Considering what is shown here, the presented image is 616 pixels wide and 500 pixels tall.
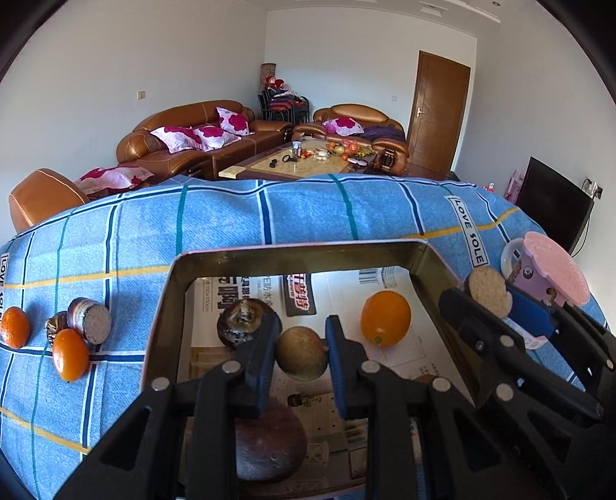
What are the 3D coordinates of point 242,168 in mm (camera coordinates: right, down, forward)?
(-363, -583, 1343)

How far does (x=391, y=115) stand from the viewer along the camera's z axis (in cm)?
311.5

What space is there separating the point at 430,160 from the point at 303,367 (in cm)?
439.7

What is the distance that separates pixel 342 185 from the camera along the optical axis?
0.23 meters

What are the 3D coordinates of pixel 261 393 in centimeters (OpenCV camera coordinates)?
(-1.3, 4.5, 7.1)

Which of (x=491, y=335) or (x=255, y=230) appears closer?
(x=491, y=335)

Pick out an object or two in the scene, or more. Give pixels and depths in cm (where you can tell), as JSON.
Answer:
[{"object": "round brown fruit", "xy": [302, 354], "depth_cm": 10.0}, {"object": "halved fruit", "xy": [90, 321]}, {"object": "reddish-brown fruit", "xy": [269, 442], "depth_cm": 7.1}, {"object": "tin tray", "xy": [292, 250], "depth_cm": 16.7}, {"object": "dark fruit", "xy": [244, 323], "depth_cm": 13.8}]

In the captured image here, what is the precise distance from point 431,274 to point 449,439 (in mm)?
159

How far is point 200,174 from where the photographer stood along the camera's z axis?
5.515ft

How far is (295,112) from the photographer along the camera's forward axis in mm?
3120

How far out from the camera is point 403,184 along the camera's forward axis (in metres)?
0.24

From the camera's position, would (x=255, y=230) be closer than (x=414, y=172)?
Yes

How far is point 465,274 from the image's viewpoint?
21.3cm

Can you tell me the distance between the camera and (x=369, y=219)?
217 millimetres

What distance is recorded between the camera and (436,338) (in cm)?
15.8

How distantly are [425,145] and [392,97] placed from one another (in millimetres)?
985

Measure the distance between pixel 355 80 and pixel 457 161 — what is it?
7.259ft

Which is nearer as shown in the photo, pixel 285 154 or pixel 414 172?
pixel 285 154
